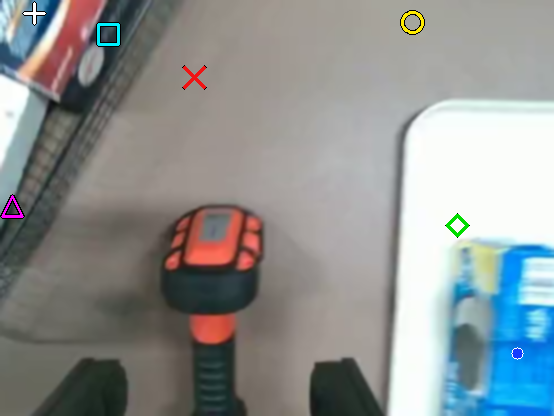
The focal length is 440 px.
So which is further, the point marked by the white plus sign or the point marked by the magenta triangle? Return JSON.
{"estimate": "point marked by the magenta triangle"}

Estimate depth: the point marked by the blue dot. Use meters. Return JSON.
{"estimate_m": 0.314}

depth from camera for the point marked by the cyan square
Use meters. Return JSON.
{"estimate_m": 0.318}

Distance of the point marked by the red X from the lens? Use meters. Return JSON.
{"estimate_m": 0.356}

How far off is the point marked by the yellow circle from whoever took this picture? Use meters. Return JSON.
{"estimate_m": 0.357}

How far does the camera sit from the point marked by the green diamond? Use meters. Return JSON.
{"estimate_m": 0.363}

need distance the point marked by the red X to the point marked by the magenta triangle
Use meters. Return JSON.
{"estimate_m": 0.188}

